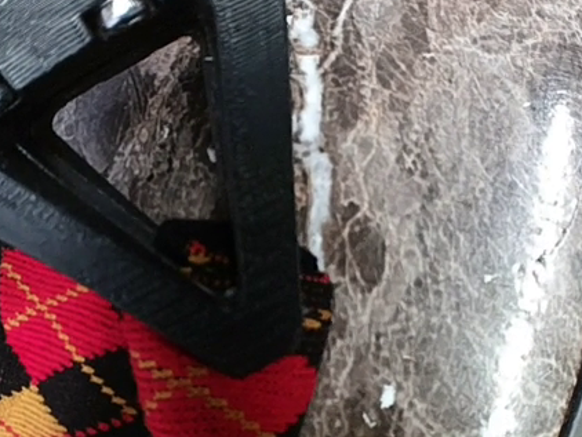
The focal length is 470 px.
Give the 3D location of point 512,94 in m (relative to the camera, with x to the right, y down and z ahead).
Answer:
(0.054, -0.030, 0.105)

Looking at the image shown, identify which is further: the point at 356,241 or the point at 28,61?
the point at 356,241

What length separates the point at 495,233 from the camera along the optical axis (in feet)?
0.327

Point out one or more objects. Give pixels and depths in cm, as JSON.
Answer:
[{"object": "argyle sock", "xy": [66, 393], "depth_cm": 10.1}, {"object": "table", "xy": [424, 201], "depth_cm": 10.4}]

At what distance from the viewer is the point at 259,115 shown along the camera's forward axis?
63 millimetres

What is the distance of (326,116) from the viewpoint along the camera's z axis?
0.113 metres

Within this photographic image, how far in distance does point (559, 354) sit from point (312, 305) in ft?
0.190

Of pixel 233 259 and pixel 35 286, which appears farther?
pixel 35 286

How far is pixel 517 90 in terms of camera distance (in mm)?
104

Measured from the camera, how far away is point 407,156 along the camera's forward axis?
0.351 feet

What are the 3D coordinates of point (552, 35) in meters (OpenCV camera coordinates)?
(0.068, -0.048, 0.105)

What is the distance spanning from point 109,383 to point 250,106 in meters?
0.075

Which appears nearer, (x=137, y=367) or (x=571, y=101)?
(x=137, y=367)

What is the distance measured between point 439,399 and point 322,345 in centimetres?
3.2

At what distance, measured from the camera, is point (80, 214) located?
6.3 cm

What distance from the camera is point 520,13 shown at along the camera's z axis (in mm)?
108

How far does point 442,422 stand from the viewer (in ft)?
0.308

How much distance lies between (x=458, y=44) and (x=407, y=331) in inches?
2.79
